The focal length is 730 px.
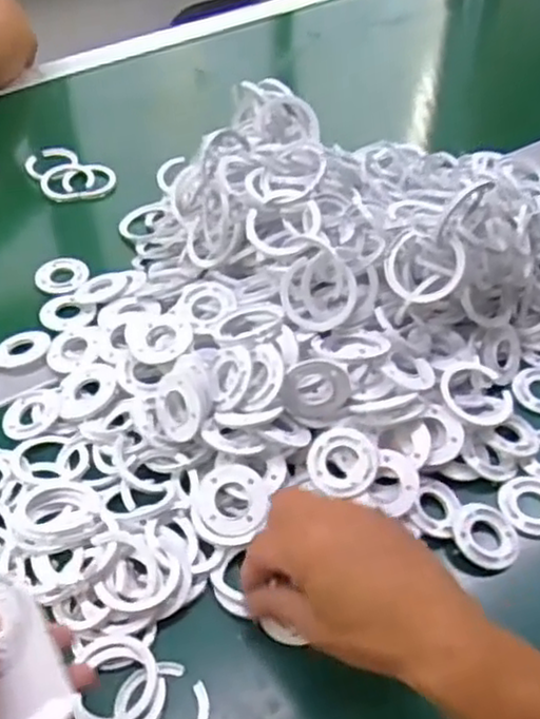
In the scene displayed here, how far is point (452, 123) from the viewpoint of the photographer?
4.461ft

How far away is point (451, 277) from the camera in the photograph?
0.493 meters

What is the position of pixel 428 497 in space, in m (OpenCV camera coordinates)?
(0.103, 0.090, 0.476)

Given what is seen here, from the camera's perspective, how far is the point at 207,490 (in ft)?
1.489

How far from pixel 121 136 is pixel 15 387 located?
1.332 metres

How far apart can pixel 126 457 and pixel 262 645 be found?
0.150 meters

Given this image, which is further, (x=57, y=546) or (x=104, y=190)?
(x=104, y=190)

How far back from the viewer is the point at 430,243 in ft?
1.607

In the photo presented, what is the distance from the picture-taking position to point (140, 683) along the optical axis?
1.261ft

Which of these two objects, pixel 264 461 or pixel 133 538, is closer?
pixel 133 538

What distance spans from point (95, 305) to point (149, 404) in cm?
14.8

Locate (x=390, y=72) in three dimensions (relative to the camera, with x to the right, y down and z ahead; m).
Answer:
(0.191, -0.454, 1.236)

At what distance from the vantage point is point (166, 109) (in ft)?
5.442

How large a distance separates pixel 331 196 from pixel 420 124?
796mm

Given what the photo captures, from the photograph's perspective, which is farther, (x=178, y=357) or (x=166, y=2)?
(x=166, y=2)

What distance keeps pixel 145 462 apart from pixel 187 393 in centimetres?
5.7

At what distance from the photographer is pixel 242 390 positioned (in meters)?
0.463

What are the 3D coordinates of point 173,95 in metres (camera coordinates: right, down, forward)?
(-0.210, -0.564, 1.644)

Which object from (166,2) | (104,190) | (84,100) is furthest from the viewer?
(166,2)

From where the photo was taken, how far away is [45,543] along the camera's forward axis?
426mm

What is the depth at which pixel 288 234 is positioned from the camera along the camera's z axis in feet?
1.692

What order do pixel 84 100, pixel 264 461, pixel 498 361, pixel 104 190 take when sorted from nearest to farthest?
pixel 264 461 → pixel 498 361 → pixel 104 190 → pixel 84 100

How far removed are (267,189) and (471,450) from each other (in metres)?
0.228
